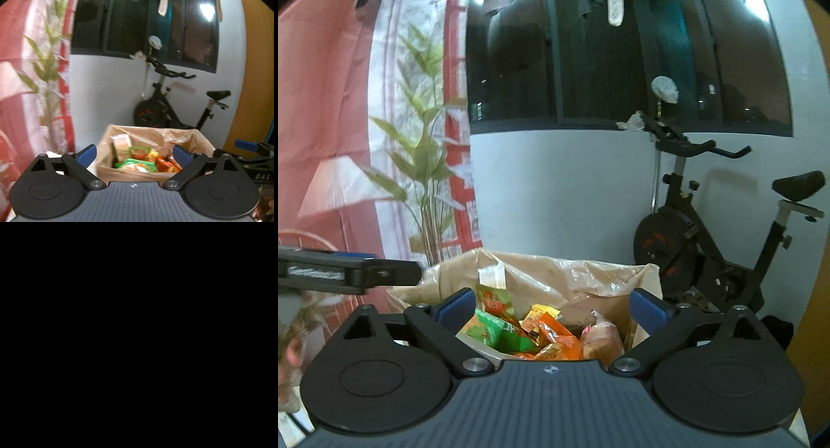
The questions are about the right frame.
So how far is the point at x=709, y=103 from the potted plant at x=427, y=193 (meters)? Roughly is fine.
~1.55 m
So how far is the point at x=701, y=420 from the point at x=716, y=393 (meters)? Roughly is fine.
~0.01 m
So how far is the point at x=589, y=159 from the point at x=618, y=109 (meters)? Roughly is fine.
~0.46 m
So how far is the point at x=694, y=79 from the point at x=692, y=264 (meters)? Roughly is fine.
~1.18 m
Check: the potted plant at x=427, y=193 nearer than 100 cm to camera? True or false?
true
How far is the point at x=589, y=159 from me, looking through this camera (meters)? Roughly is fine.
~1.34 m
